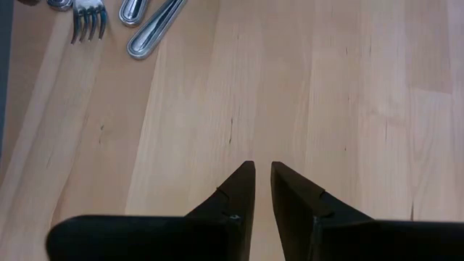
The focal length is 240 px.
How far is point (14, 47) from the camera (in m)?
0.197
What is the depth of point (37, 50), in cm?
20.0
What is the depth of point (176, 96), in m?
0.203
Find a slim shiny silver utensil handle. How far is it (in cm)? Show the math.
Position in the image: (143, 42)
Edges: (149, 20), (164, 33)
Apparent size = √((164 − 149)² + (33 − 20)²) = 20 px
Actual size ≈ 1.8 cm
Depth = focal length × actual size / apparent size = 240 × 1.8 / 20 = 21.6 cm
